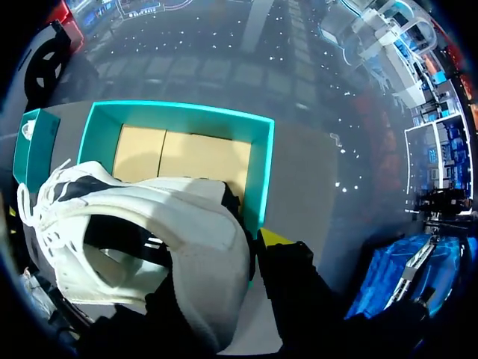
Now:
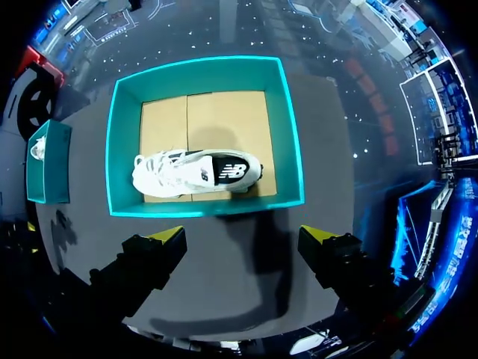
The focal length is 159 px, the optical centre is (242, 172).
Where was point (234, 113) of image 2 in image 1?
[211, 165]
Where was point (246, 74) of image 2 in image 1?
[231, 128]
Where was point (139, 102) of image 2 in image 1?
[118, 124]
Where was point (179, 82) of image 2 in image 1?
[156, 119]
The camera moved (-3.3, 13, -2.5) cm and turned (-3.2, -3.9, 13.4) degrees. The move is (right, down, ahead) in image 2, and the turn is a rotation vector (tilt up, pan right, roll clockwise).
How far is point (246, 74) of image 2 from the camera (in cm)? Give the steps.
Same point in image 1: (231, 128)
Lens distortion: too large to triangulate
Depth: about 31.6 cm
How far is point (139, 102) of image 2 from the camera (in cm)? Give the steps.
Same point in image 1: (118, 124)
Lens distortion: too large to triangulate
Depth: about 34.8 cm
